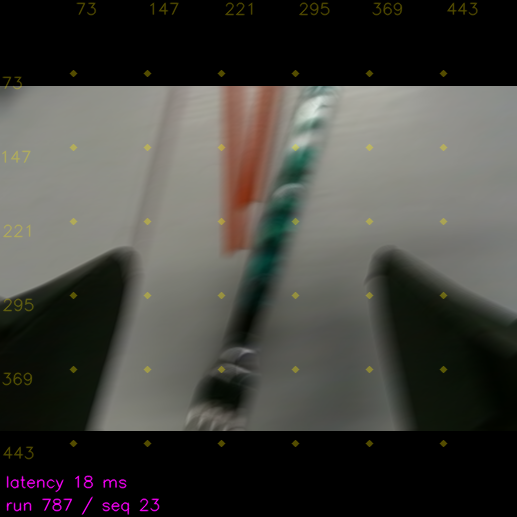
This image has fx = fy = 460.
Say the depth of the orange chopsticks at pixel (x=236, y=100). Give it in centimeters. 22.9 cm
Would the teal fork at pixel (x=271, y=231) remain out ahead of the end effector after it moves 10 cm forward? no
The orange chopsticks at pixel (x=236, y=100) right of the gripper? no
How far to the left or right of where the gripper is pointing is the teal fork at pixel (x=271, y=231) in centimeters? right by 0.5 cm
